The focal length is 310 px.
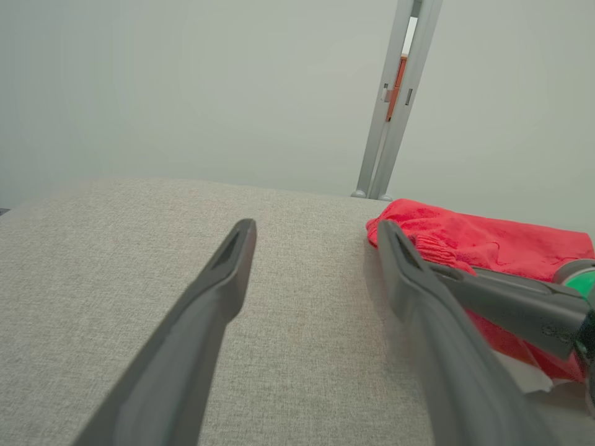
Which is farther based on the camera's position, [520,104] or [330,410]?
[520,104]

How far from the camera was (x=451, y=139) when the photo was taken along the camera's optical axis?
69.8cm

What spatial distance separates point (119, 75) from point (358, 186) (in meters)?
0.61

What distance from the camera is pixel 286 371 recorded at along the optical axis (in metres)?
0.21

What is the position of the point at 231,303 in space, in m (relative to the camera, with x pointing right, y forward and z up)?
(-0.018, 0.083, -0.022)

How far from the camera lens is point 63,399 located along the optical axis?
187mm

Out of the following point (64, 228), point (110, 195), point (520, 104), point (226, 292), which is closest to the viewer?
point (226, 292)

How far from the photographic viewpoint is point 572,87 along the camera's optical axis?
2.038ft

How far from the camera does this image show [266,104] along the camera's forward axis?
2.238ft

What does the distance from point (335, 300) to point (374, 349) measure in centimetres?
5.3

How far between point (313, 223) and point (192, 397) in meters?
0.32

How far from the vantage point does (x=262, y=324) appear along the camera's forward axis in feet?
0.80

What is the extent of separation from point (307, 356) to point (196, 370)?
0.578ft

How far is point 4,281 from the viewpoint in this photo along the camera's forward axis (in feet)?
0.85

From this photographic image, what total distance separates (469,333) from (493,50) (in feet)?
2.47

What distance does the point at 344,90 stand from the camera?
0.66 m

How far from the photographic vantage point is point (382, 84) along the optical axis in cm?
65.0

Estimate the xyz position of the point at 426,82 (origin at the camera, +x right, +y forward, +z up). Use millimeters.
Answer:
(281, 637, 307)

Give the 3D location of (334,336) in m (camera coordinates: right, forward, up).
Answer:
(0.029, 0.239, -0.089)

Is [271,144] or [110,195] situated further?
[271,144]

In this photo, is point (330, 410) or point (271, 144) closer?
point (330, 410)

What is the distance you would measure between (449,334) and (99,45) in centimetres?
82.2

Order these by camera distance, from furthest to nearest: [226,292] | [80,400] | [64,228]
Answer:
[64,228]
[80,400]
[226,292]
